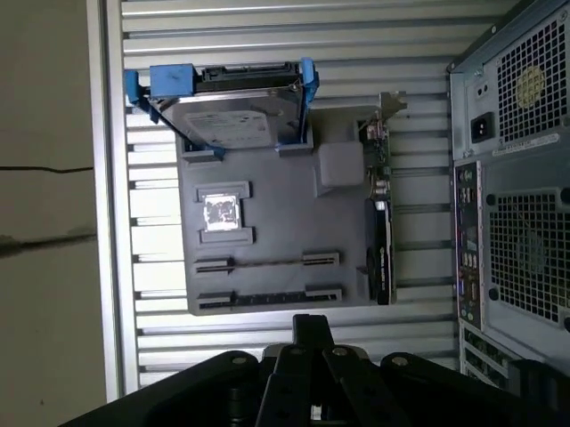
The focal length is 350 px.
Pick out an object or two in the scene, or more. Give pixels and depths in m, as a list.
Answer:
- hard drive (235,119): 0.262 m
- ram (267,295): 0.366 m

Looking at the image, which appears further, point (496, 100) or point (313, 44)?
point (313, 44)

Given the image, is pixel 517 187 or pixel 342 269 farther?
pixel 342 269

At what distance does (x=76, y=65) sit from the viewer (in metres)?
1.172

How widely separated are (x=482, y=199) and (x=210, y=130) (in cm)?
24.4

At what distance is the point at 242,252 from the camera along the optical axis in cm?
36.4

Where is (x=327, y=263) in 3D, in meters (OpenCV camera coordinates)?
(0.041, 0.045, 0.344)

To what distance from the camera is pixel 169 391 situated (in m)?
0.090

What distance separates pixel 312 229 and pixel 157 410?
28.8 cm

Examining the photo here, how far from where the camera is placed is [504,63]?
0.293 m

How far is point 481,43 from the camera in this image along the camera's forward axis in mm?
301

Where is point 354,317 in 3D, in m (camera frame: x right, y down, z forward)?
(0.073, 0.106, 0.373)

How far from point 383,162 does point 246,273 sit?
0.576ft

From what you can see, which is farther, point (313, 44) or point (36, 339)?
point (36, 339)

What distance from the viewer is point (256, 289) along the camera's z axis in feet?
1.201

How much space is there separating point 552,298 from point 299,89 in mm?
219

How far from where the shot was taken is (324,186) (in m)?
0.233

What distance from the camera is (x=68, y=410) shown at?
121.4cm
